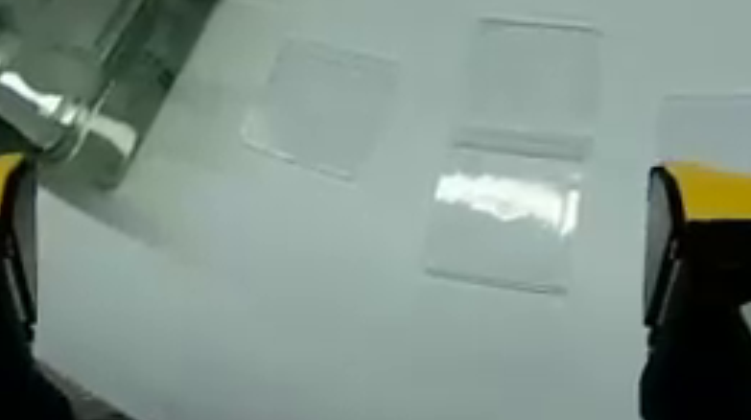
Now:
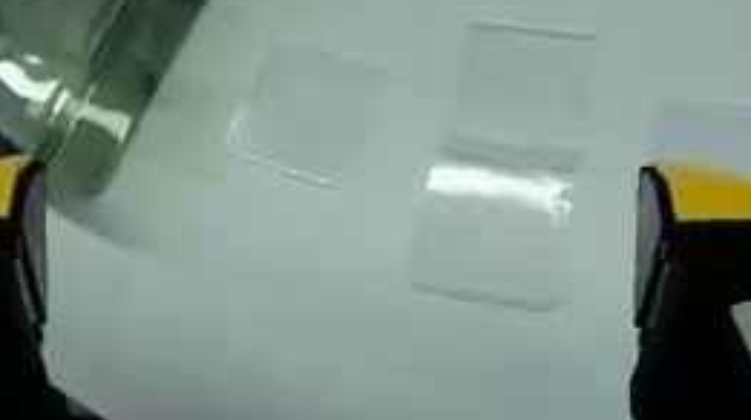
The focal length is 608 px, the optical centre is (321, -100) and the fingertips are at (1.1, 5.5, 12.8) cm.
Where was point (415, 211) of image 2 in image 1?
[428, 202]
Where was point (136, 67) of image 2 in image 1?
[153, 64]
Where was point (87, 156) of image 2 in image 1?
[103, 151]
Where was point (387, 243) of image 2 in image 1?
[399, 233]
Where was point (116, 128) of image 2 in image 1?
[132, 123]
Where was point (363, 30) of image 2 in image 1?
[375, 26]
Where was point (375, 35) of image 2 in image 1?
[387, 32]
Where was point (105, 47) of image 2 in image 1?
[121, 45]
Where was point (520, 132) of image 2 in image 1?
[530, 123]
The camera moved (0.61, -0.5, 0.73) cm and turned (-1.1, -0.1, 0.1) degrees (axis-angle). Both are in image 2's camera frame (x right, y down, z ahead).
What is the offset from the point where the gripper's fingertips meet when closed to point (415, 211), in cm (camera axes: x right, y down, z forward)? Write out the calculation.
Match in image 1: (428, 202)
Lens distortion: too large to triangulate
Depth by eye ~ 18.9 cm
Right of the camera ~ 3.3 cm
Down from the camera ~ 10.8 cm
Offset = (right, down, depth) - fingertips = (3.3, 10.8, 18.9) - (1.1, 5.5, 12.8) = (2.2, 5.3, 6.1) cm
Between the fingers? no
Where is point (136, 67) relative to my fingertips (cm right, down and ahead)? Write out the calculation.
Match in image 1: (153, 64)
Lens distortion: too large to triangulate
Depth by eye ~ 23.1 cm
Right of the camera ~ -7.5 cm
Down from the camera ~ 6.7 cm
Offset = (right, down, depth) - fingertips = (-7.5, 6.7, 23.1) - (1.1, 5.5, 12.8) = (-8.6, 1.2, 10.3) cm
Between the fingers? no
